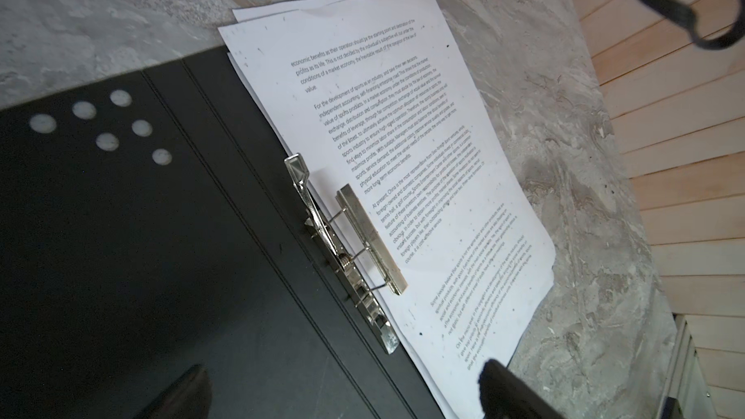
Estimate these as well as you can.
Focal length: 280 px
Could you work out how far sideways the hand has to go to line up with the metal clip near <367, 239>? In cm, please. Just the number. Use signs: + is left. -1.5
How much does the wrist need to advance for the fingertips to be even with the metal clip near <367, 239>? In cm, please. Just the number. 7.6
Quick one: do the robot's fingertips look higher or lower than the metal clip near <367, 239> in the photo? lower
